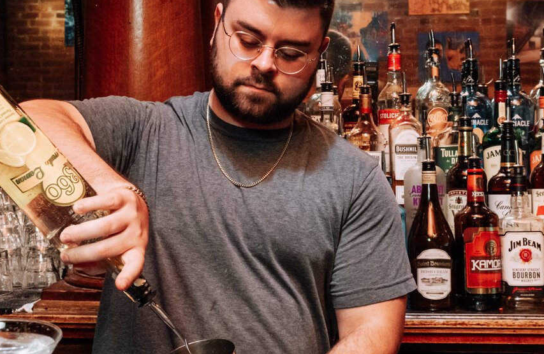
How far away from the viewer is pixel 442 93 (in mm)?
2158

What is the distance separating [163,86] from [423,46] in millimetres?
2836

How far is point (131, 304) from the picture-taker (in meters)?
1.43

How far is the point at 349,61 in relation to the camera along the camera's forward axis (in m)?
3.95

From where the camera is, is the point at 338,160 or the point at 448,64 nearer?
the point at 338,160

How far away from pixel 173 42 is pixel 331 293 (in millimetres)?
893

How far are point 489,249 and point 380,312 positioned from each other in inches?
15.7

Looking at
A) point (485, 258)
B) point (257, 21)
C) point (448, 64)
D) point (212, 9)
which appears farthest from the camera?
point (448, 64)

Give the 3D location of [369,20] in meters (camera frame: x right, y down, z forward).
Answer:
(0.58, -0.93, 4.59)

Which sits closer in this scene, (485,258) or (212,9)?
(485,258)

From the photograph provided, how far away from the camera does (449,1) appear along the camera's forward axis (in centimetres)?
467

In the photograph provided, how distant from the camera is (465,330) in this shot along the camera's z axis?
162 centimetres

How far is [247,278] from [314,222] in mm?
167

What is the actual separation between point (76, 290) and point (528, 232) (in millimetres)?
1038

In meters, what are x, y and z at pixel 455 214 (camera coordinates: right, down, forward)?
(0.44, 0.09, 1.84)

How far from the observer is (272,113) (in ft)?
4.77

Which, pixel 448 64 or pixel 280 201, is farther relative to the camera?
pixel 448 64

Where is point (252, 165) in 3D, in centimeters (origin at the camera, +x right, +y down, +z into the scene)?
(-4, -2, 151)

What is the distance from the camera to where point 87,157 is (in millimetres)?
1182

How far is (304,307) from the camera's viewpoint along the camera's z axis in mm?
1446

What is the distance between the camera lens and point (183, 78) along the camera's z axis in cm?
205

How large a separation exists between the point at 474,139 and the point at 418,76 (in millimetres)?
2614

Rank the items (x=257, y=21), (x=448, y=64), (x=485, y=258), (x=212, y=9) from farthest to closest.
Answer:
(x=448, y=64) > (x=212, y=9) > (x=485, y=258) > (x=257, y=21)
